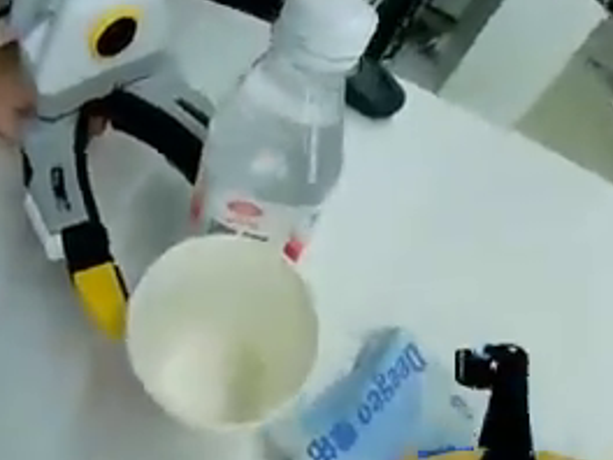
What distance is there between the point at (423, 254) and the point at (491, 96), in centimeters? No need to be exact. 174
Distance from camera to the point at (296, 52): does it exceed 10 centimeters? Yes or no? Yes
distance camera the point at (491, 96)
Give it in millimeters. 1859
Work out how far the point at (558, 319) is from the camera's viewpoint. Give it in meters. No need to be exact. 0.35
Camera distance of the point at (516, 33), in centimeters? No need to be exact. 166
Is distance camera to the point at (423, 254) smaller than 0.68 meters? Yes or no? Yes
